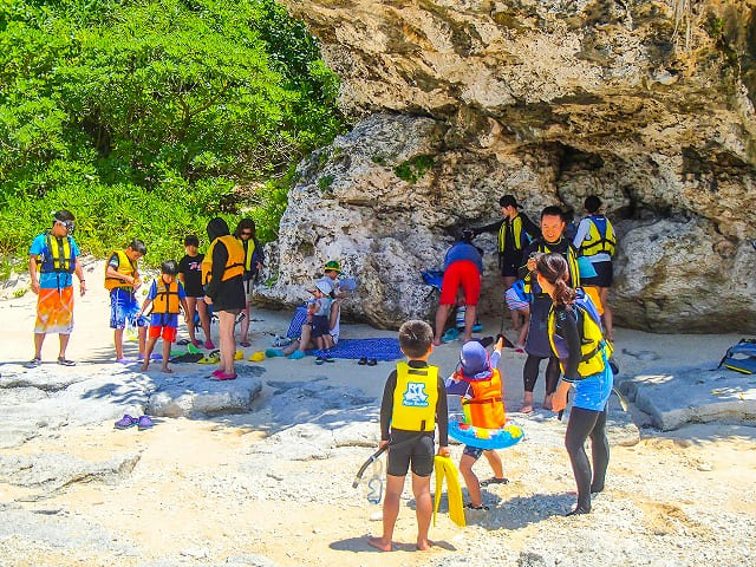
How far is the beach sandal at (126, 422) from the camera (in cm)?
664.5
